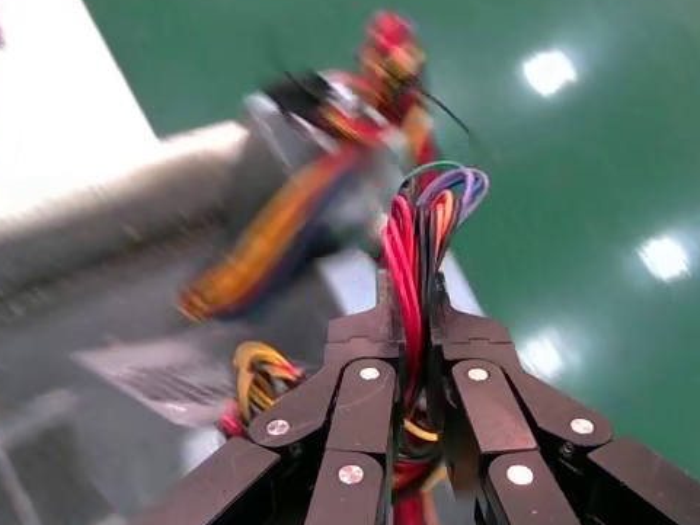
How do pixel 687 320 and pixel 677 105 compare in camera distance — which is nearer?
pixel 687 320

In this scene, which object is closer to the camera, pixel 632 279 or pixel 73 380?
pixel 73 380

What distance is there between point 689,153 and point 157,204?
2114 mm

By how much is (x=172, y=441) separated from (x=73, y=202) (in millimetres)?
164

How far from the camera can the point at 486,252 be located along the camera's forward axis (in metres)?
1.610

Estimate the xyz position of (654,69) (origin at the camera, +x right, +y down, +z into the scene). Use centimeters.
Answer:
(105.6, -67.1, 218.7)

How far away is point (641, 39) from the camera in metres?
2.219

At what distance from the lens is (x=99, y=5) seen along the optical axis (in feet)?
4.991

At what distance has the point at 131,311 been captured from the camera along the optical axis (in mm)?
437

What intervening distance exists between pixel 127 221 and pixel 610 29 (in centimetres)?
217.2

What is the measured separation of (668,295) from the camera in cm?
178.5

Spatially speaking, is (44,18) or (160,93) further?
(160,93)

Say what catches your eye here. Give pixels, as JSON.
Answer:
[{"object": "wires", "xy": [421, 215]}]

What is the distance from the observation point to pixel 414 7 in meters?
1.938

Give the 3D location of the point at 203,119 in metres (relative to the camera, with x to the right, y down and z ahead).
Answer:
(-0.347, -0.336, 1.526)

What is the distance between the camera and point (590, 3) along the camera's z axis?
7.214ft

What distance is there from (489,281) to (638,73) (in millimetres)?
1082

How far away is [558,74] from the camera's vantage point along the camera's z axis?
1.973 m
